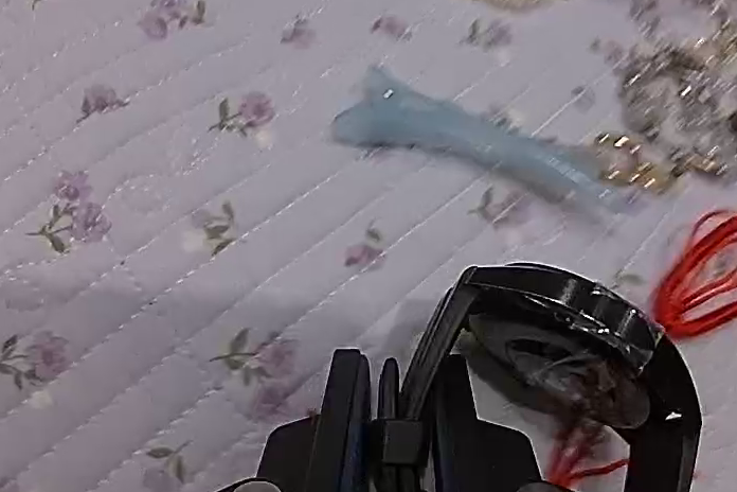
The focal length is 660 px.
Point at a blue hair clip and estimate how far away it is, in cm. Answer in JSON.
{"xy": [392, 113], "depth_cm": 16.9}
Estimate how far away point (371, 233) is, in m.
0.151
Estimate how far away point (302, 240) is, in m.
0.144
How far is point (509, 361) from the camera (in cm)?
13.0
